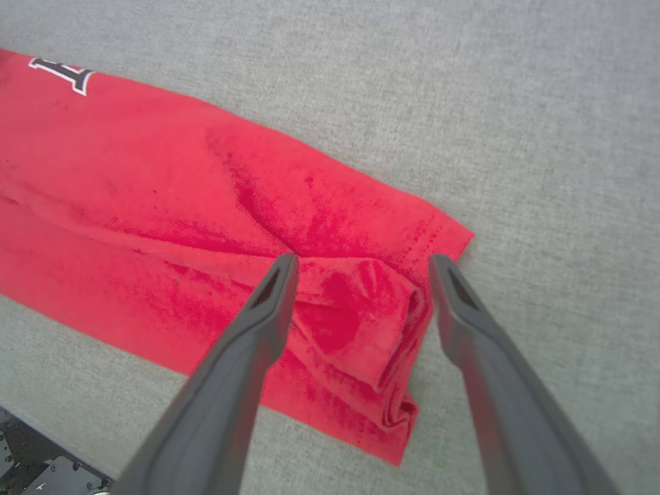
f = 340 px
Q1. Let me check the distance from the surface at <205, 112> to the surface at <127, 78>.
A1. 8.1 cm

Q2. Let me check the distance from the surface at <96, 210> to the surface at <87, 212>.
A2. 0.6 cm

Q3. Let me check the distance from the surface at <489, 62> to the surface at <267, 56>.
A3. 12.0 cm

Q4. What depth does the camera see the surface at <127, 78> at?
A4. 21.5 cm

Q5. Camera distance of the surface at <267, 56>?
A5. 19.1 cm

